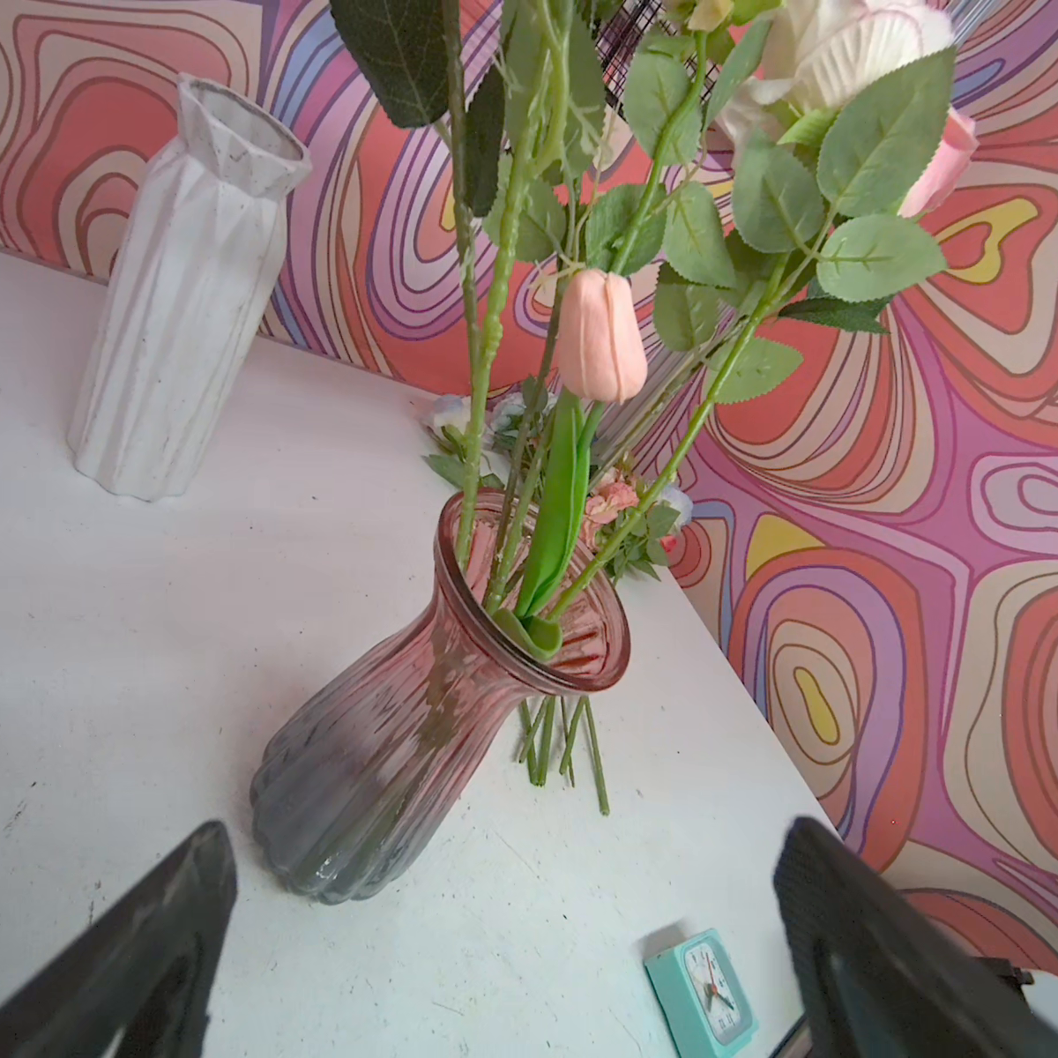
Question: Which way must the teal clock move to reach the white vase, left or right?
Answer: Left.

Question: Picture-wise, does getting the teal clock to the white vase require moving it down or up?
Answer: Up.

